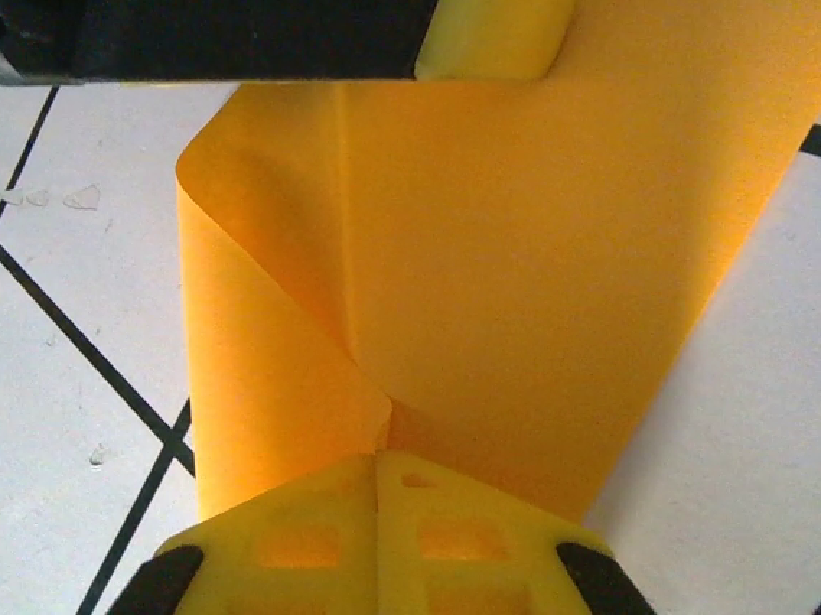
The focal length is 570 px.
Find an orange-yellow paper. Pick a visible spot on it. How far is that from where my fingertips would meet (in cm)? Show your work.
Where the fingertips would meet: at (374, 485), depth ≈ 9.3 cm
Orange-yellow paper: at (498, 257), depth ≈ 9.2 cm
Ahead = object depth - fingertip depth = 9.2 - 9.3 = -0.1 cm
Right of the fingertips ≈ 2.0 cm
Down from the fingertips ≈ -3.7 cm
Total distance = √(ahead² + right² + down²) = √((-0.1)² + 2.0² + (-3.7)²) = 4.2 cm
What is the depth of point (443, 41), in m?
0.064
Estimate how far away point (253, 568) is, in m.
0.061
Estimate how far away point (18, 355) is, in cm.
15.5
